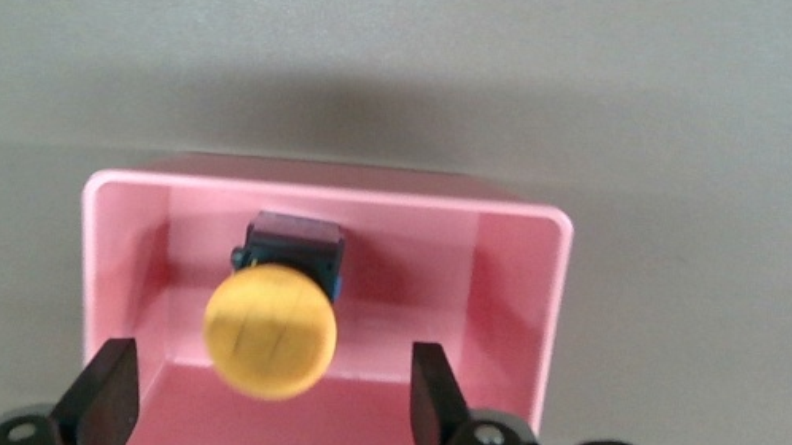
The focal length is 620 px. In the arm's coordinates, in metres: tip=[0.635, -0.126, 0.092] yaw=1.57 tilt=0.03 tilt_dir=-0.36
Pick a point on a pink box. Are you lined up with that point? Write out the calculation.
Pink box: at (454, 263)
Spot straight below the gripper: (280, 354)
Offset right in the image: about 0.067 m
Offset up in the image: about -0.003 m
Image right, in the arm's axes = (cos(yaw), sin(yaw)) = (cos(1.57), sin(1.57)) = (0.001, 1.000)
Image up, in the arm's axes = (-sin(yaw), cos(yaw)) = (-1.000, 0.001)
Move = offset right * image right + offset up * image up = 0.067 * (0.001, 1.000) + (-0.003) * (-1.000, 0.001) = (0.003, 0.067) m
Goal = tip + move = (0.635, -0.126) + (0.003, 0.067) = (0.638, -0.059) m
Length of the move = sqrt(0.003^2 + 0.067^2) = 0.067 m
Lined up (within 0.02 m)? 0.067 >= 0.02, so no
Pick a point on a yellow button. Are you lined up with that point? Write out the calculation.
Yellow button: at (271, 321)
Spot straight below the gripper: (280, 354)
Offset right in the image: about -0.002 m
Offset up in the image: about 0.009 m
Image right, in the arm's axes = (cos(yaw), sin(yaw)) = (cos(1.57), sin(1.57)) = (0.001, 1.000)
Image up, in the arm's axes = (-sin(yaw), cos(yaw)) = (-1.000, 0.001)
Move = offset right * image right + offset up * image up = -0.002 * (0.001, 1.000) + 0.009 * (-1.000, 0.001) = (-0.009, -0.002) m
Goal = tip + move = (0.635, -0.126) + (-0.009, -0.002) = (0.626, -0.128) m
Length of the move = sqrt((-0.009)^2 + (-0.002)^2) = 0.009 m
Lined up (within 0.02 m)? 0.009 < 0.02, so yes
